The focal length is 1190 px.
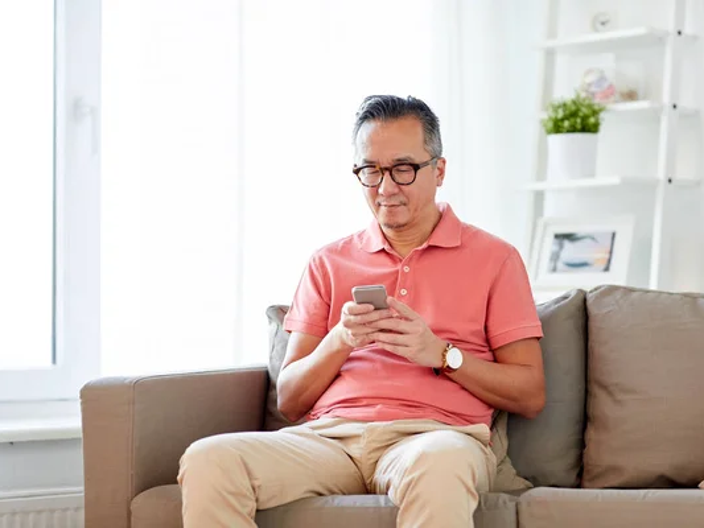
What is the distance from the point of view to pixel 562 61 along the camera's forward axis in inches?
152

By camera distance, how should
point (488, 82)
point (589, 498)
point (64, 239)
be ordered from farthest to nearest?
1. point (488, 82)
2. point (64, 239)
3. point (589, 498)

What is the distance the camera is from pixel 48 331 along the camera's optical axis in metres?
3.22

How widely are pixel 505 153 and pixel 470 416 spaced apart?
171 cm

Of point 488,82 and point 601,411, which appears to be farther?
point 488,82

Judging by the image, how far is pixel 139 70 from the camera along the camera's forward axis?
3.22 metres

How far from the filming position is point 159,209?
323 centimetres

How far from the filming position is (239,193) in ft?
10.9

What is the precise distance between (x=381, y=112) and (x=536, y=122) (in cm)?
147

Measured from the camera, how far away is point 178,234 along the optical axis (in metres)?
3.25

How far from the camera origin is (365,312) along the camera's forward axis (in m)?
2.20

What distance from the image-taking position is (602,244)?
355 centimetres

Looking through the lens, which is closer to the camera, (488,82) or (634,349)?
(634,349)

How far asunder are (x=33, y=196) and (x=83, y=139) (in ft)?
0.66

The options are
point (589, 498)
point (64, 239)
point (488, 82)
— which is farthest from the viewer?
point (488, 82)

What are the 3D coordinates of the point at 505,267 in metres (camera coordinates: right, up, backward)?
(0.31, -0.01, -2.42)

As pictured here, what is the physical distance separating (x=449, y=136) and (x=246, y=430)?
1.48m

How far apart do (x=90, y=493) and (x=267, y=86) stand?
1519mm

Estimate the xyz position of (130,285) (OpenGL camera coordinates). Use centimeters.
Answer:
(-60, -6, -320)

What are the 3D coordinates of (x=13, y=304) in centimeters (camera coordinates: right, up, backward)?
(-90, -11, -317)

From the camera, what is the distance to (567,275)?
11.7 feet

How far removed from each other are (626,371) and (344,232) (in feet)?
4.19

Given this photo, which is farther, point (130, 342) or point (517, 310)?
point (130, 342)
